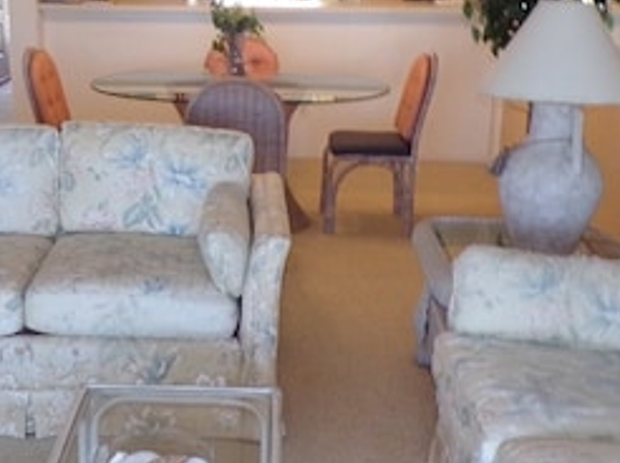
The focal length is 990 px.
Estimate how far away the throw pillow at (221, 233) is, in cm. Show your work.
Edges: (242, 183), (226, 295)
Real size ≈ 31.6 cm
Size in pixels = √((242 − 226)² + (295 − 183)²) = 113 px
Depth = focal length × real size / size in pixels = 990 × 31.6 / 113 = 276.8 cm
